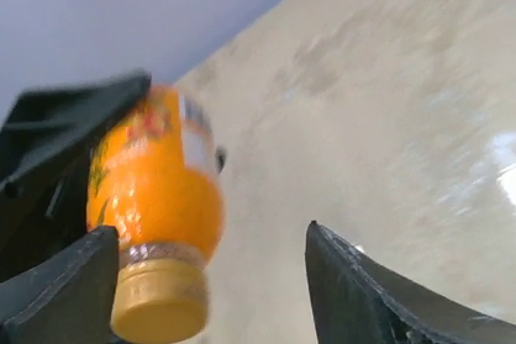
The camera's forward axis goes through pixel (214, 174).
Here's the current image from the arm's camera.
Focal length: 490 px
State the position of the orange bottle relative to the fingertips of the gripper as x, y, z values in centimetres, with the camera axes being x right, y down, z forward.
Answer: (-2.4, -1.1, 5.3)
